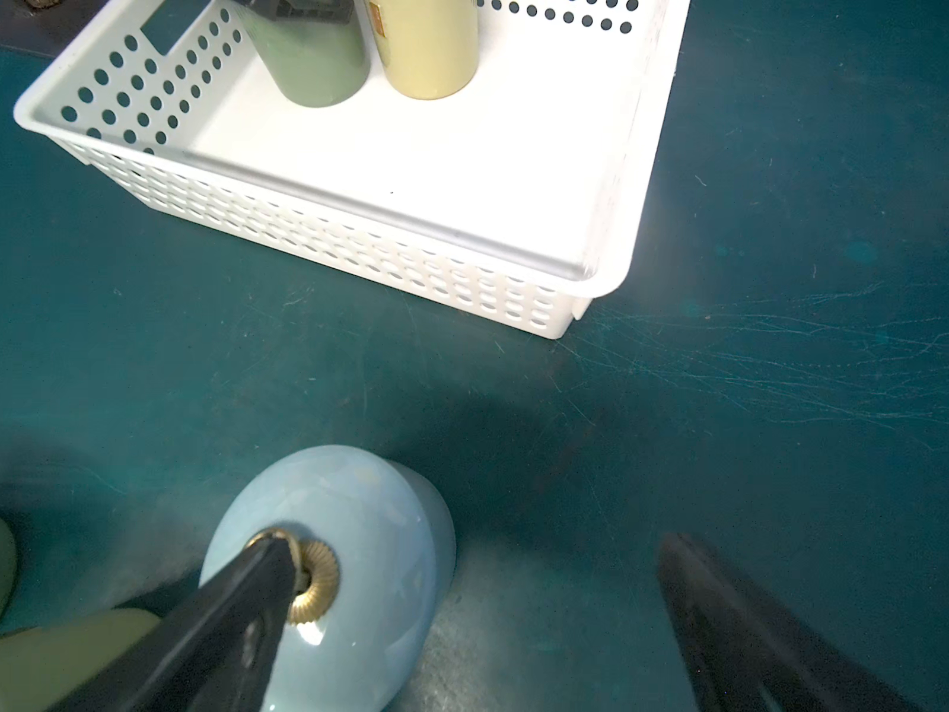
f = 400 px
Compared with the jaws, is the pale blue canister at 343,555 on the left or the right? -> left
